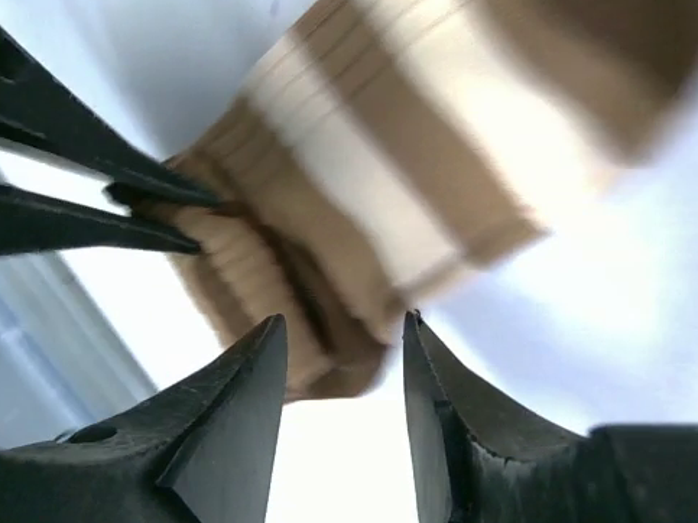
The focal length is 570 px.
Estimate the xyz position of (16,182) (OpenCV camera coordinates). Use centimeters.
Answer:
(-15.1, -3.6, 25.9)

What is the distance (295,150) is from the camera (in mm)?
176

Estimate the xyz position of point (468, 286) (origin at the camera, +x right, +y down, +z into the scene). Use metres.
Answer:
(0.038, 0.008, 0.178)

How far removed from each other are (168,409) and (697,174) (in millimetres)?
128

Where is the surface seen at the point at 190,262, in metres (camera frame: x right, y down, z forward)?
(-0.050, 0.000, 0.180)

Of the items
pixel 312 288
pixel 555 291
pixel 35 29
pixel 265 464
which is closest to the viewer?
pixel 265 464

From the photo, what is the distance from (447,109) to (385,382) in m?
0.109

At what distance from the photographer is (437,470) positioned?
0.079 meters

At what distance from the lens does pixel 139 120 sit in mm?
207

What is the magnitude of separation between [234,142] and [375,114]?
0.050 metres

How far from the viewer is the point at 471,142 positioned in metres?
0.150

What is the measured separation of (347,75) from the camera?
6.19 inches

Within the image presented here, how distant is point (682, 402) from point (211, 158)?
0.163 meters

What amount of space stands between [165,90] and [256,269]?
0.234 feet

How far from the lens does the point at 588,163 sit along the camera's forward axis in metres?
0.141

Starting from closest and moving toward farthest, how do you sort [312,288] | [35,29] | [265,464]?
[265,464]
[312,288]
[35,29]

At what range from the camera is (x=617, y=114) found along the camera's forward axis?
13.1cm

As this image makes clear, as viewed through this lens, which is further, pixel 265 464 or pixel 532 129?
pixel 532 129

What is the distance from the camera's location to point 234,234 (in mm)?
178

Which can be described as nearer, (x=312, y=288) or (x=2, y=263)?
(x=312, y=288)

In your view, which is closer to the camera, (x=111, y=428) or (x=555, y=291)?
(x=111, y=428)

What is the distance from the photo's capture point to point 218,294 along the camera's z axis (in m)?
0.181

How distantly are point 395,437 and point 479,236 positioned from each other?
10.3 centimetres
